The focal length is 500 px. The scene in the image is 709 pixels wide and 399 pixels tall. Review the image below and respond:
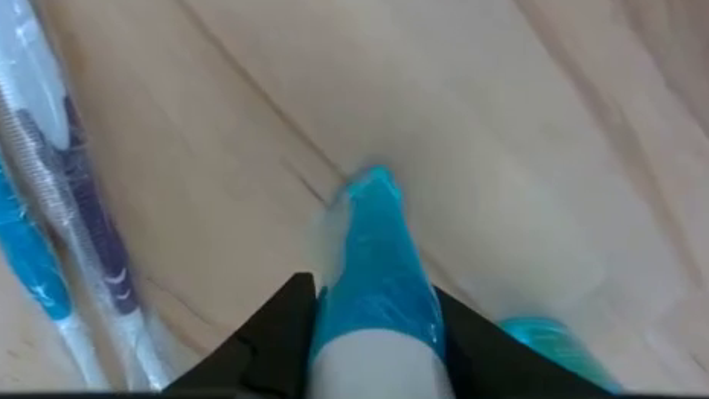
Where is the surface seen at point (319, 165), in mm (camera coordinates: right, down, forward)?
(-10, -9, 134)

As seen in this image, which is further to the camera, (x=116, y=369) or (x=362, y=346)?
(x=116, y=369)

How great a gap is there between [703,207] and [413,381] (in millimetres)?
130

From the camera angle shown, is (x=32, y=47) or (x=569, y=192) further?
(x=569, y=192)

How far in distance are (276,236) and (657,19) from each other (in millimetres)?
115

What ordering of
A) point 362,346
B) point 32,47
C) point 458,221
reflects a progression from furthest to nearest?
point 458,221, point 32,47, point 362,346

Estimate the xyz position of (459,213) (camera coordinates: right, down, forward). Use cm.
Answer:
(3.0, 0.4, 14.4)

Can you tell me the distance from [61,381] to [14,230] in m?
0.055

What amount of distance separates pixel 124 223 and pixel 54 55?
0.046 metres

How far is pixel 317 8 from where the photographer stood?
0.400 feet

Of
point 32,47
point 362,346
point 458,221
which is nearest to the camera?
point 362,346

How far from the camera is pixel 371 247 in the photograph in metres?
0.100

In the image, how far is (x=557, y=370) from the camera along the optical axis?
2.61 inches

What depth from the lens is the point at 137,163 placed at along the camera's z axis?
0.128 meters

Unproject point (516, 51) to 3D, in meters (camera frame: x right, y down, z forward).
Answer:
(0.041, -0.038, 0.132)

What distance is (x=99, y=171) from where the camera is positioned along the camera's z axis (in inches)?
5.00

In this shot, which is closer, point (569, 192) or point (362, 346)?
point (362, 346)

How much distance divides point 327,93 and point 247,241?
0.154 ft

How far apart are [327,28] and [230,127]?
35 mm

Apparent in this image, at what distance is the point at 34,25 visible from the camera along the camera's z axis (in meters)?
0.111

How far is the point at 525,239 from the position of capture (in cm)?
15.0

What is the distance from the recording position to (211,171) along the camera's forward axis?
131 mm

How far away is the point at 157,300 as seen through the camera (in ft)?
0.462
